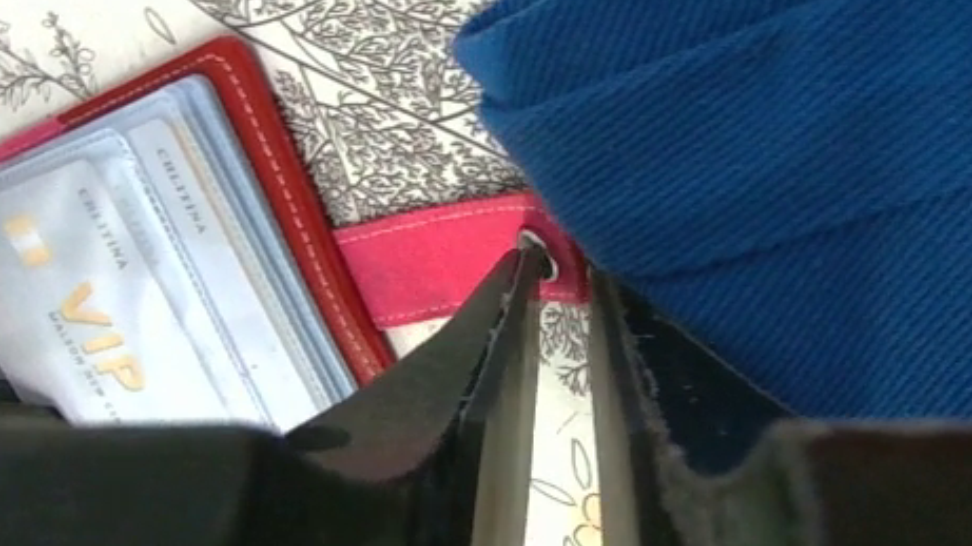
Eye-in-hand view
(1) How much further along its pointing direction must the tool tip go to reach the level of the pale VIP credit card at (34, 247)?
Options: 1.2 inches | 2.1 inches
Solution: 1.2 inches
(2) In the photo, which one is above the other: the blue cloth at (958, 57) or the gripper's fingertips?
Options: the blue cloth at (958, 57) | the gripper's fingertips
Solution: the blue cloth at (958, 57)
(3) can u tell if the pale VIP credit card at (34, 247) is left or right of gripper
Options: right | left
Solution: left
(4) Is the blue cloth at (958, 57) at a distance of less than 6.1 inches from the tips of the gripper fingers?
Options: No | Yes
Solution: Yes
